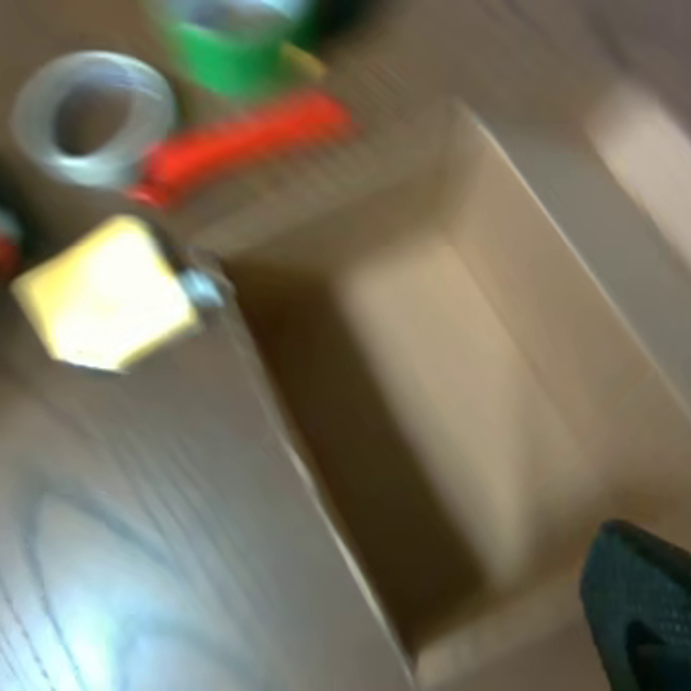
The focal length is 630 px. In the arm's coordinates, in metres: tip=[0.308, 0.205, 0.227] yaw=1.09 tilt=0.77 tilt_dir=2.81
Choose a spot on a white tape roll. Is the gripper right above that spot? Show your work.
White tape roll: pixel (83, 70)
Where the gripper would land: (353, 561)
Offset right in the picture ≈ -0.175 m
Offset up in the picture ≈ 0.317 m
Picture right, in the arm's axes = (cos(yaw), sin(yaw)) = (cos(1.09), sin(1.09)) = (0.462, 0.887)
Picture up, in the arm's axes = (-sin(yaw), cos(yaw)) = (-0.887, 0.462)
Move = offset right · picture right + offset up · picture up = -0.175 · (0.462, 0.887) + 0.317 · (-0.887, 0.462) = (-0.362, -0.009) m
Target = tip + move = (0.308, 0.205) + (-0.362, -0.009) = (-0.054, 0.196) m
Distance to move = √((-0.362)² + (-0.009)²) = 0.362 m
Lined up (within 0.02 m)? 0.362 ≥ 0.02, so no
